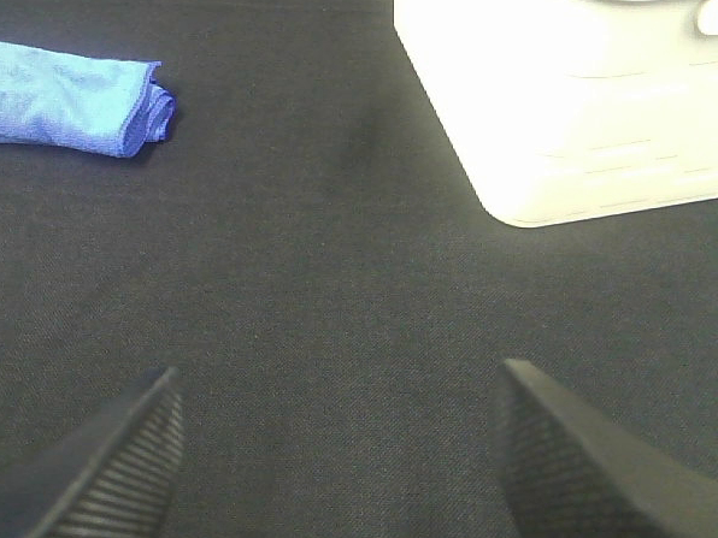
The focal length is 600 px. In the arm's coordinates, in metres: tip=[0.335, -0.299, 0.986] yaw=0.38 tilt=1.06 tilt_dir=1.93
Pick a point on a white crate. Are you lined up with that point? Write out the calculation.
White crate: at (575, 96)
Spot straight below the gripper: below the image
Offset right in the image: about 0.141 m
Offset up in the image: about 0.224 m
Image right, in the arm's axes = (cos(yaw), sin(yaw)) = (cos(0.38), sin(0.38)) = (0.929, 0.371)
Image up, in the arm's axes = (-sin(yaw), cos(yaw)) = (-0.371, 0.929)
Move = offset right * image right + offset up * image up = 0.141 * (0.929, 0.371) + 0.224 * (-0.371, 0.929) = (0.048, 0.260) m
New position = tip + move = (0.335, -0.299) + (0.048, 0.260) = (0.383, -0.039) m
Length of the move = sqrt(0.048^2 + 0.260^2) = 0.264 m
Lined up (within 0.02 m)? 0.264 >= 0.02, so no
